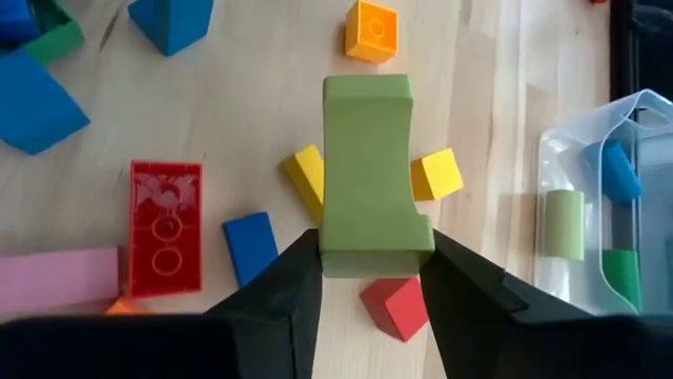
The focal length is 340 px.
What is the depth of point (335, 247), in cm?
8.5
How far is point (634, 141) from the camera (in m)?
0.367
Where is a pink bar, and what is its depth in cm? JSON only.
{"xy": [59, 278], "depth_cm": 15.1}
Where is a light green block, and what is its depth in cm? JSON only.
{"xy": [376, 241], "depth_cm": 8.6}
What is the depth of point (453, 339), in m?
0.078
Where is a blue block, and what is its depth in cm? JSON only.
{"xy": [248, 233], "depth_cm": 18.9}
